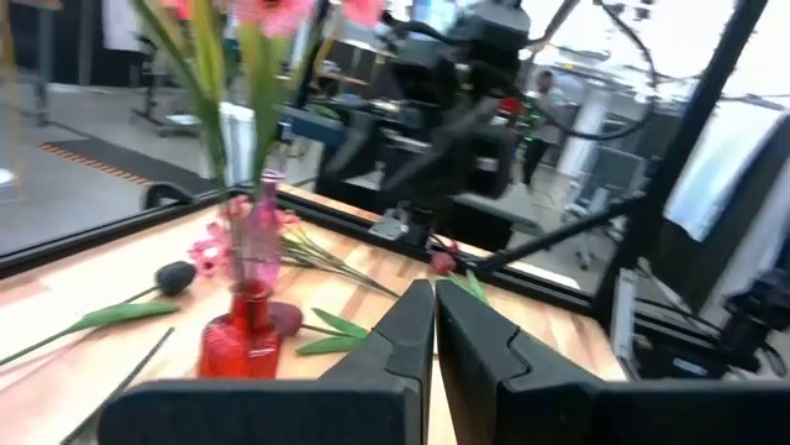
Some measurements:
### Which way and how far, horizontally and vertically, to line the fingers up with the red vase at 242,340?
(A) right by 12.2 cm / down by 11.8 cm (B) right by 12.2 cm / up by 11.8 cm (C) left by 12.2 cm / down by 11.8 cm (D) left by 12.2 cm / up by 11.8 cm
C

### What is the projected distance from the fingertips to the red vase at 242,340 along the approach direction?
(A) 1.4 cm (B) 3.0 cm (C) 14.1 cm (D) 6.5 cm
C

